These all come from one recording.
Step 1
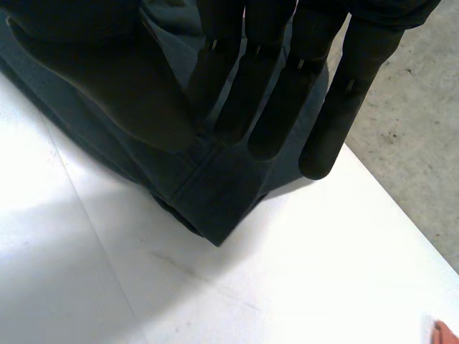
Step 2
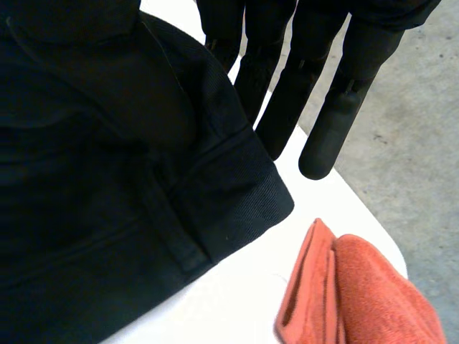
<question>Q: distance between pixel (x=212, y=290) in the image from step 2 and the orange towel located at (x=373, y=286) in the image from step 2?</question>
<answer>16.9 cm.</answer>
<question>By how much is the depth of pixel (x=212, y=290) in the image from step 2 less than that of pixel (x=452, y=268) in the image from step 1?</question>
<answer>28.5 cm.</answer>
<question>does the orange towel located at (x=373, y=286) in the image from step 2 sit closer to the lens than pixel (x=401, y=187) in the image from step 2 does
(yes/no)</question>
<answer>Yes.</answer>
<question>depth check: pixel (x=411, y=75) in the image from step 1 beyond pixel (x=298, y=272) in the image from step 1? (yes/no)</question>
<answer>Yes.</answer>
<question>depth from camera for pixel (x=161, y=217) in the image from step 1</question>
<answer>18.3 cm.</answer>
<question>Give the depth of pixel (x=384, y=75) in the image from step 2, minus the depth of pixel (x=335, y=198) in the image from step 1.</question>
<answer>14.8 cm.</answer>
